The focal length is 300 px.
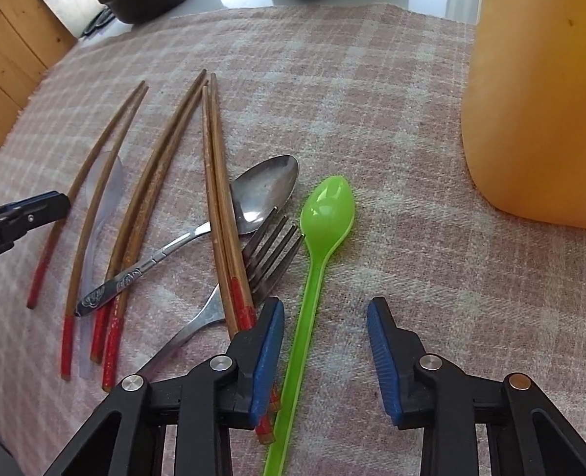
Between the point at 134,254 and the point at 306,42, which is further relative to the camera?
the point at 306,42

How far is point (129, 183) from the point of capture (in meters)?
0.185

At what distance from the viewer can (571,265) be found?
0.338 ft

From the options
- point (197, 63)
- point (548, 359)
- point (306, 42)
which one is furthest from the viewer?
point (197, 63)

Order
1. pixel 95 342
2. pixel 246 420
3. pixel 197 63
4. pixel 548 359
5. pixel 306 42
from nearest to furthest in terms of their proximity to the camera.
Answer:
pixel 246 420 < pixel 548 359 < pixel 95 342 < pixel 306 42 < pixel 197 63

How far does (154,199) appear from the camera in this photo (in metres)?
0.171

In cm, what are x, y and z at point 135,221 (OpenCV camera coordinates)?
(-9.9, -1.0, 17.1)

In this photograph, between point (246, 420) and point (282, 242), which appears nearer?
point (246, 420)

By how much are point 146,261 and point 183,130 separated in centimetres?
9.1

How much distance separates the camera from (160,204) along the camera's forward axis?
0.562 feet

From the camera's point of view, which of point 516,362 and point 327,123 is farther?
point 327,123

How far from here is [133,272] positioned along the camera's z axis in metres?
0.152

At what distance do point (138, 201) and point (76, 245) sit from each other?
0.232 feet

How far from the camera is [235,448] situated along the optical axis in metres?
0.116

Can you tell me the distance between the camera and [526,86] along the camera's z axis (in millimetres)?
62

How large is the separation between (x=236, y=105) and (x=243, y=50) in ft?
0.210

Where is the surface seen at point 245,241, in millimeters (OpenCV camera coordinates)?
(-24, 2, 148)

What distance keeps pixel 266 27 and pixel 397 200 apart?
0.195 metres

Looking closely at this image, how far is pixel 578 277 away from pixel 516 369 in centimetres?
5.9

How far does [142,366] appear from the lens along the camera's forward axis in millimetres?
140

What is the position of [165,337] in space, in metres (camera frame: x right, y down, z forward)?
(-0.068, 0.052, 0.142)

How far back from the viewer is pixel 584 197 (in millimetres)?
79

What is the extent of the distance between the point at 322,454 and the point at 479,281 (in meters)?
0.105
